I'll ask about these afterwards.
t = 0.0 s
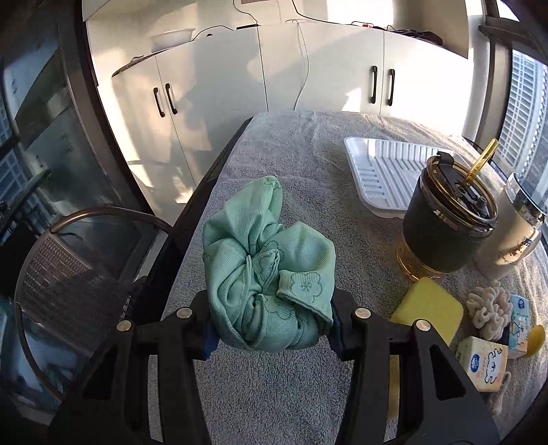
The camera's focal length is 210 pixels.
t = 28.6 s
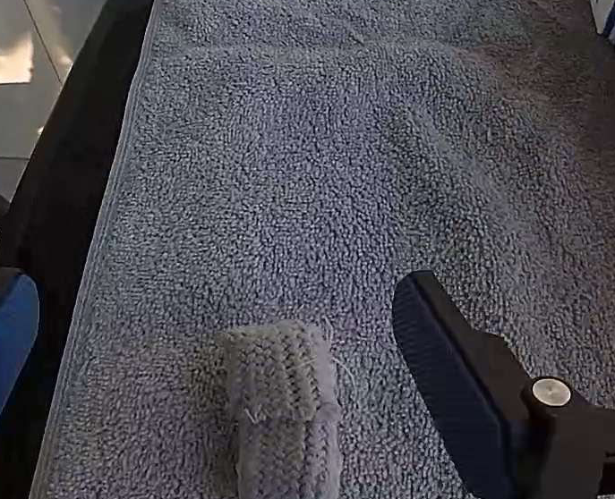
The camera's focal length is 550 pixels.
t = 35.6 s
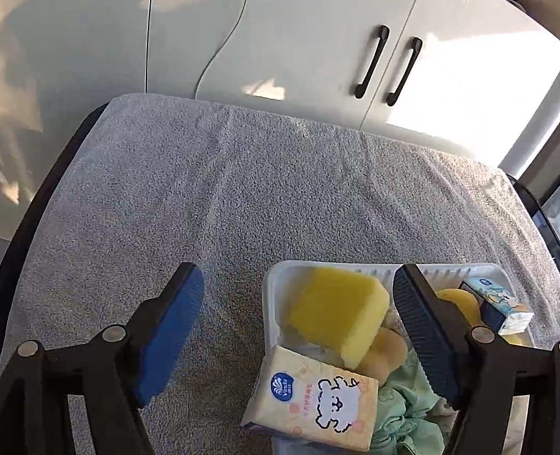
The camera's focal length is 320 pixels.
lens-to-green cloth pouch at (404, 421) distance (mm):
182
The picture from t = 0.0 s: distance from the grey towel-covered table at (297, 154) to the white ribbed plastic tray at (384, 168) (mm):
158
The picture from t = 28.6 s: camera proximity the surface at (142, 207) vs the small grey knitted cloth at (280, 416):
small grey knitted cloth at (280, 416)
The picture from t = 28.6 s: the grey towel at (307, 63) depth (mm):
218
